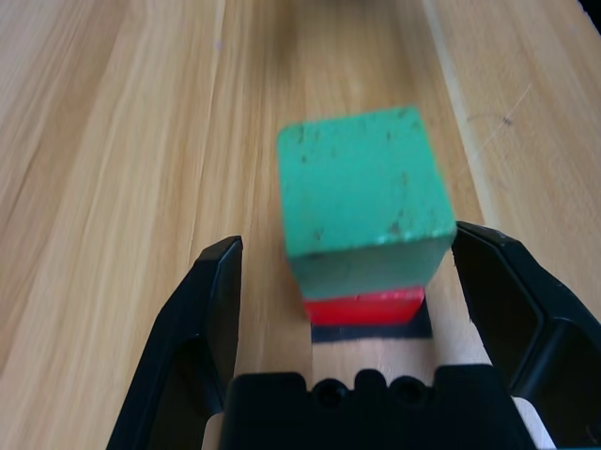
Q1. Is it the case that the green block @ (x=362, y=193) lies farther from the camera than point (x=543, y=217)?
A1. no

